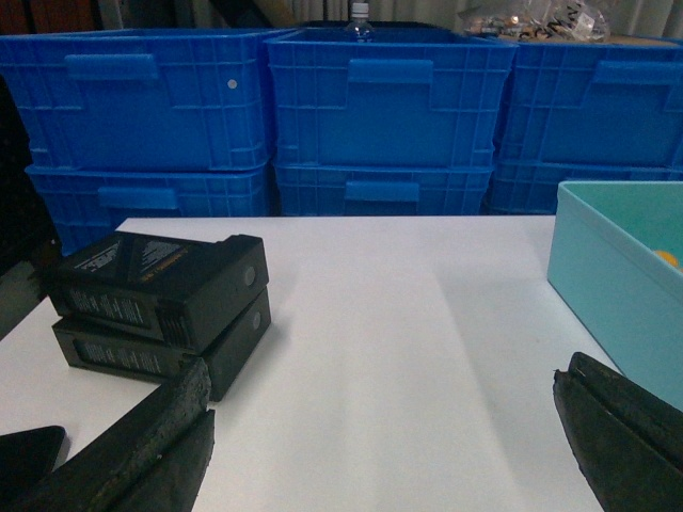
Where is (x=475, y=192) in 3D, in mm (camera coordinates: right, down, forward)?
(174, -105, 607)

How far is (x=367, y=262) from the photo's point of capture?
1.537 feet

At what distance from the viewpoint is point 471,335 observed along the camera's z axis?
1.194 feet

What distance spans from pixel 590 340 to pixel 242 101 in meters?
0.445

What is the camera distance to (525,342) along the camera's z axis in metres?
0.355

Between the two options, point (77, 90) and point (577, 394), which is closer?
point (577, 394)

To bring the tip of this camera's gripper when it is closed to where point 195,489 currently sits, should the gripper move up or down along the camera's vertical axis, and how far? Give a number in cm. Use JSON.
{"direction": "down", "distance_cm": 2.6}

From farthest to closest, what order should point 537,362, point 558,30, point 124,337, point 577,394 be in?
point 558,30, point 537,362, point 124,337, point 577,394

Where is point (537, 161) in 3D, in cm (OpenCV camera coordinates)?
(26.5, -15.2, 61.6)

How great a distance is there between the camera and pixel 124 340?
28.6cm

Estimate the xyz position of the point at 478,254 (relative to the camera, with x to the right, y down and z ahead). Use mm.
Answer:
(143, -14, 487)

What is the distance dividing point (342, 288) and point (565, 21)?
0.636m

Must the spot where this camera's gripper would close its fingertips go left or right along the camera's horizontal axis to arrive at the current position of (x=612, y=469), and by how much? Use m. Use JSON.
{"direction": "right", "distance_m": 0.042}

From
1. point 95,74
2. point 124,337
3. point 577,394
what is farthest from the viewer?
point 95,74

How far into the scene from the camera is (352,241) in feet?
1.672

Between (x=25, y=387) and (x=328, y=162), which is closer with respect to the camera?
(x=25, y=387)

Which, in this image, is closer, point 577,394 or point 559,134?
point 577,394

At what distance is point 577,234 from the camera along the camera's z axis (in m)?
0.374

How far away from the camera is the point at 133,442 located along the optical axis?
0.233ft

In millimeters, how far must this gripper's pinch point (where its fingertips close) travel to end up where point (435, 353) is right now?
256

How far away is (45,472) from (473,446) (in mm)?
252

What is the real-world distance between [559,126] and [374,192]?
0.894 ft

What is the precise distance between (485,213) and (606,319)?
0.356 meters

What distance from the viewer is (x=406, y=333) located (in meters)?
0.366

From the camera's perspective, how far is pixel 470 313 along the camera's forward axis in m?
0.391

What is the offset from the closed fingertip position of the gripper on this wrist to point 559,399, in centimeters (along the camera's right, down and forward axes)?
(4.0, 0.9, 0.1)

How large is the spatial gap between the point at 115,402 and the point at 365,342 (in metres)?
0.186
